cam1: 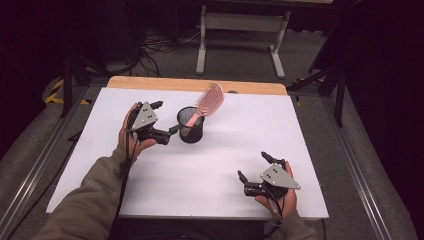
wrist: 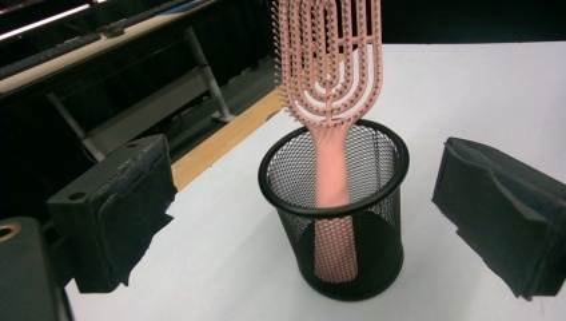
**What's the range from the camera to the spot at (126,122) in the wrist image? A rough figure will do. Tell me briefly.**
Somewhere near 5 ft.

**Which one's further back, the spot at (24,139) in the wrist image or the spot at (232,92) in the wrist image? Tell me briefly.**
The spot at (232,92) in the wrist image.

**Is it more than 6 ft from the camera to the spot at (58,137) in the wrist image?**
No

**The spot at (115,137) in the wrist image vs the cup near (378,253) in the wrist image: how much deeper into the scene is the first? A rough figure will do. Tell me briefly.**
I'd say 4 ft.

